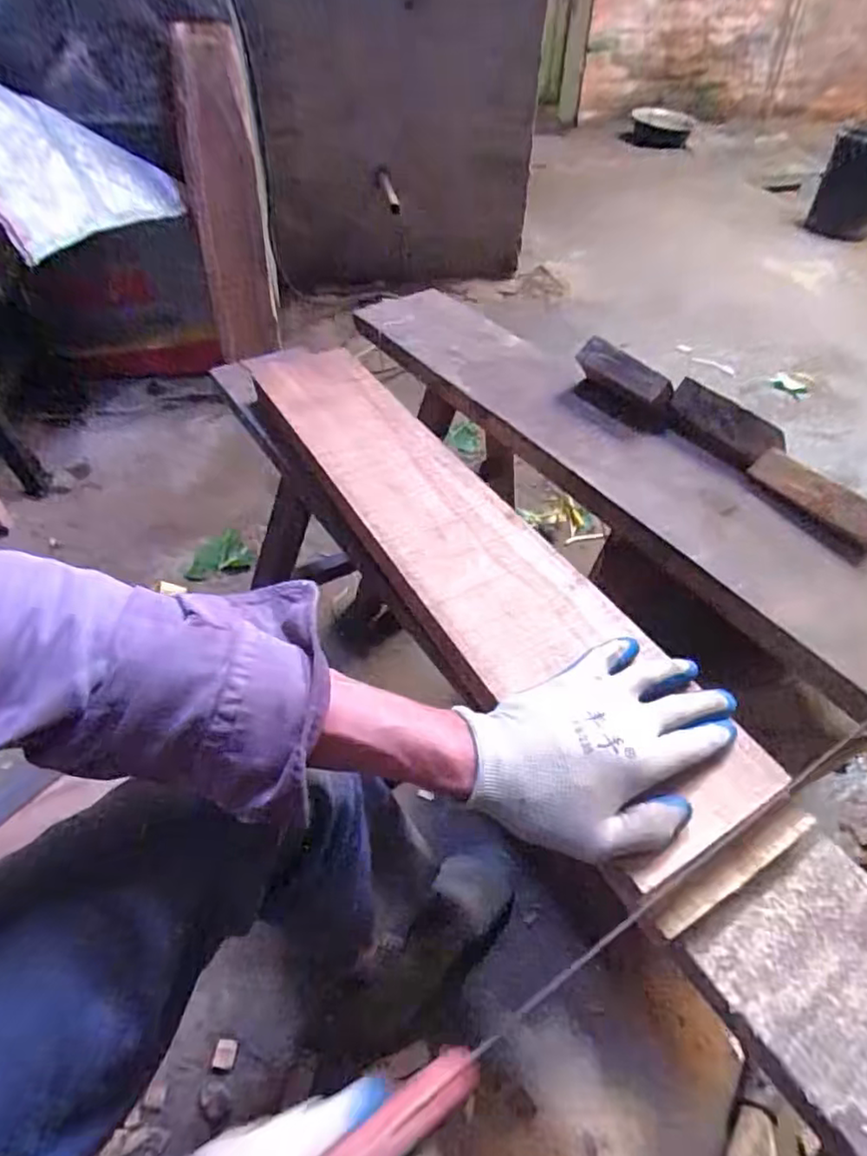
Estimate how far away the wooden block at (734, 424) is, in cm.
68.4
